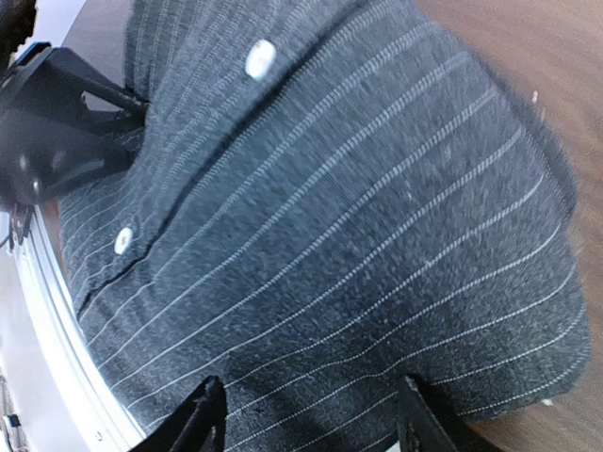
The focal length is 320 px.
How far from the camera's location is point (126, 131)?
17.7 centimetres

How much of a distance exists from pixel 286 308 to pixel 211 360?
4.1cm

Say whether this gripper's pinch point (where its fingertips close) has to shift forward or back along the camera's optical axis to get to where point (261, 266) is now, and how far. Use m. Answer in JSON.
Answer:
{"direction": "forward", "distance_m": 0.021}

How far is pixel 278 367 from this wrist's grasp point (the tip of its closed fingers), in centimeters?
2.2

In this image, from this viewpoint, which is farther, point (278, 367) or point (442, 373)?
point (278, 367)

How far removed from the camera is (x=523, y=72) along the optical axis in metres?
0.095

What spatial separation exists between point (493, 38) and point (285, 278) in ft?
0.422

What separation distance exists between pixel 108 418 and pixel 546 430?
0.295 m

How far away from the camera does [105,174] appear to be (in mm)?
157

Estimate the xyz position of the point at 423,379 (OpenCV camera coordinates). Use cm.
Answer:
(3.7, 4.9, 8.8)

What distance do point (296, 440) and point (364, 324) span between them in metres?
0.055

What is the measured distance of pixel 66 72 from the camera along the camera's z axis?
5.33 inches

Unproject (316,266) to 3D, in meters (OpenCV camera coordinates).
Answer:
(0.003, 0.014, 0.106)

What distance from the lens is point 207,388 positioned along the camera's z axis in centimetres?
8.7

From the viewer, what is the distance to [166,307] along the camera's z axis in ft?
0.422

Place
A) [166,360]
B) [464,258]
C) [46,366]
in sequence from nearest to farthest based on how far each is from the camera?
1. [464,258]
2. [166,360]
3. [46,366]

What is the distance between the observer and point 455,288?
85mm

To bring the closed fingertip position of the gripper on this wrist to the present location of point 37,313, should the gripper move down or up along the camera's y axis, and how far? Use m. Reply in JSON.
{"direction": "down", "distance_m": 0.056}

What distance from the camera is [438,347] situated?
8.7 centimetres

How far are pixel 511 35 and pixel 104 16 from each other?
0.450m

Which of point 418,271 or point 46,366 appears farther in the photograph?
point 46,366

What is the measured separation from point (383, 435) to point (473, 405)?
3.5 centimetres

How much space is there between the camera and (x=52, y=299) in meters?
0.263

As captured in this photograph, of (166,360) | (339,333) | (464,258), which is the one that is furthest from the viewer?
(166,360)

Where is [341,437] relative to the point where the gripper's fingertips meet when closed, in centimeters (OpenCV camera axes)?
(1.1, 2.5, 0.8)

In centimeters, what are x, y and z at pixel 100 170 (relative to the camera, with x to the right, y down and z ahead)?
(-11.7, -3.0, 15.4)

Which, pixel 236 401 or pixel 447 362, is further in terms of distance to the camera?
pixel 236 401
